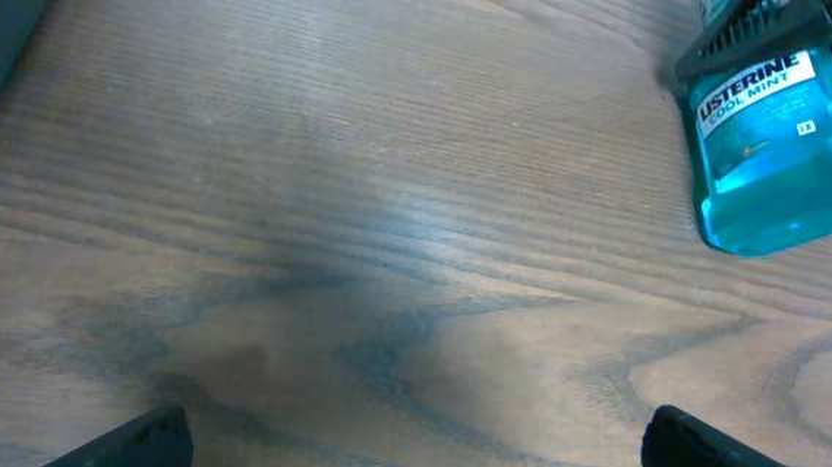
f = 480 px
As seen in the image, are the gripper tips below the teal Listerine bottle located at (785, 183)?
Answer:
yes
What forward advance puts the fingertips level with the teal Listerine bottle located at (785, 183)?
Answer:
0.151 m
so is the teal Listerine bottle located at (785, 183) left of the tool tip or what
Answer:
no
